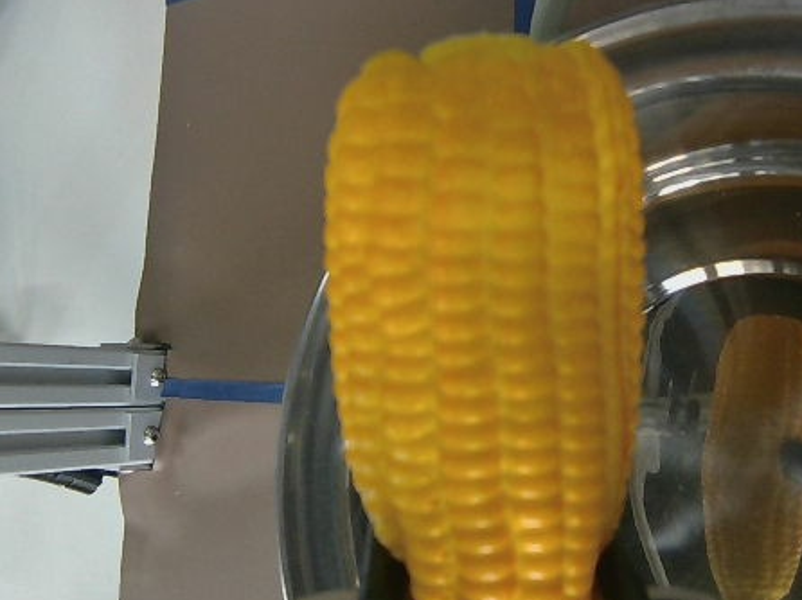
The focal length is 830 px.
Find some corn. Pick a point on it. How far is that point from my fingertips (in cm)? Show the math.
Where the fingertips would meet: pixel (486, 554), depth ≈ 16.0 cm
Corn: pixel (486, 257), depth ≈ 12.0 cm
Ahead = object depth - fingertip depth = 12.0 - 16.0 = -4.0 cm
Right of the fingertips ≈ -0.3 cm
Down from the fingertips ≈ -5.8 cm
Straight-line distance = √(ahead² + right² + down²) = √((-4.0)² + (-0.3)² + (-5.8)²) = 7.1 cm
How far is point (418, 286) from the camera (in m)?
0.121
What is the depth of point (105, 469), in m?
0.471
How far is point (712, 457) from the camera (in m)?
0.280
